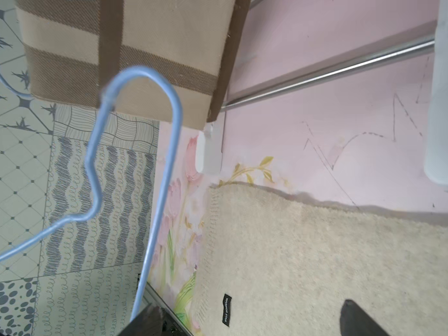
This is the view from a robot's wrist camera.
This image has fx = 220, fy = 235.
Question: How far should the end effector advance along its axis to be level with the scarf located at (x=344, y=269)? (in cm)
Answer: 12.2 centimeters

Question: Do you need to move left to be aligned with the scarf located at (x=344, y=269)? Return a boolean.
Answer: false

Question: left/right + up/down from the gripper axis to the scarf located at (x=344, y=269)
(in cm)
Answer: 10.7 centimeters to the right; 9.8 centimeters down

